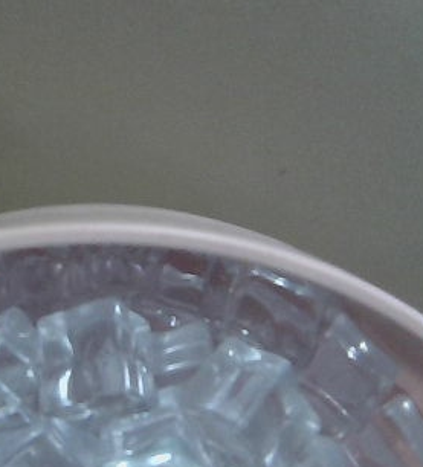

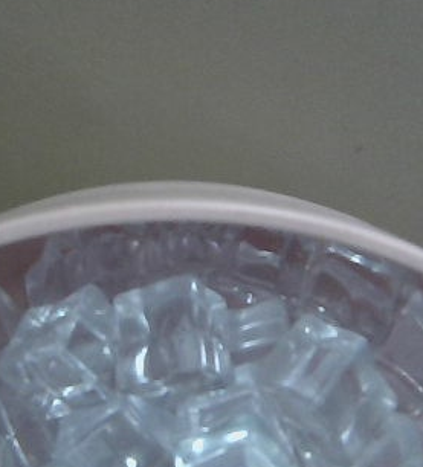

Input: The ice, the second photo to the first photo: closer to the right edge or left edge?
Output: left edge
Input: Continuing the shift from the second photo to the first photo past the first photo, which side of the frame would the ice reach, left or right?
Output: left
